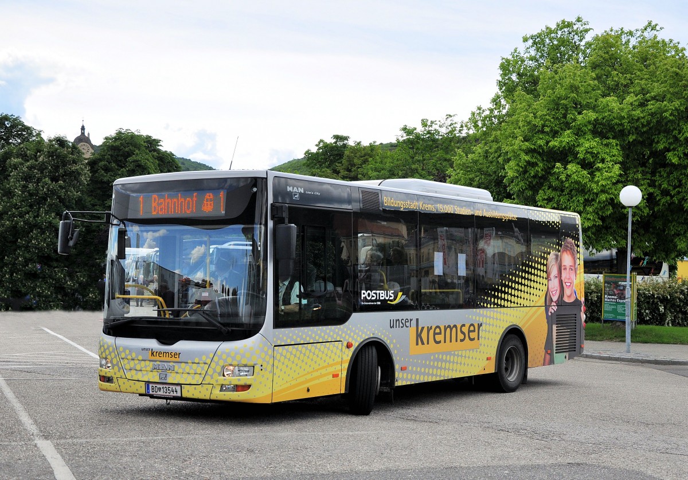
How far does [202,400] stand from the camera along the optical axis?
952 cm

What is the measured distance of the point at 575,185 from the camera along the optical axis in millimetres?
26141

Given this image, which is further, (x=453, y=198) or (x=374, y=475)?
(x=453, y=198)

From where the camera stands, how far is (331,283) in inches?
405

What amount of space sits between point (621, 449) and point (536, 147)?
19.3 metres

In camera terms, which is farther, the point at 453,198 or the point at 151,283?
the point at 453,198

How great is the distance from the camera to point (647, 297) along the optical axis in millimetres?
31281

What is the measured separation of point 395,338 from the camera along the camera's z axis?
1126 cm

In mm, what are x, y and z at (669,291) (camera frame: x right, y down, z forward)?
(12008, 1883, 31766)

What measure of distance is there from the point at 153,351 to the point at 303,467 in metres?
3.04

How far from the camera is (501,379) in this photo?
13547 mm

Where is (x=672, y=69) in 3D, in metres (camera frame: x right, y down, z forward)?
(9.89, -5.13, 25.92)

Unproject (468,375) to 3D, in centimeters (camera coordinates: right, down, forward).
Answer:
(184, 201, 1277)

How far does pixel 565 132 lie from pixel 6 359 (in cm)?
1733

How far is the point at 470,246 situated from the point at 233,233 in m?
4.54

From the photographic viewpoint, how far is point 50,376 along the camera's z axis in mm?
14547

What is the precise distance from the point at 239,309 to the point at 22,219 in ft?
154

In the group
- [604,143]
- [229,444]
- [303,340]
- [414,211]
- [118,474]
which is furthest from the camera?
[604,143]

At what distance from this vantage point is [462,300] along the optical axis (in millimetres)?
12609

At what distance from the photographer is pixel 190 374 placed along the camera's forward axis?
9484 millimetres

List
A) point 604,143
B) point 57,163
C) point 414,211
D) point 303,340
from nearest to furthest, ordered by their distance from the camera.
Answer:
point 303,340 < point 414,211 < point 604,143 < point 57,163

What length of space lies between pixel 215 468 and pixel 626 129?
72.3 ft

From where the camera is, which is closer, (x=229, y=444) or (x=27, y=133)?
(x=229, y=444)
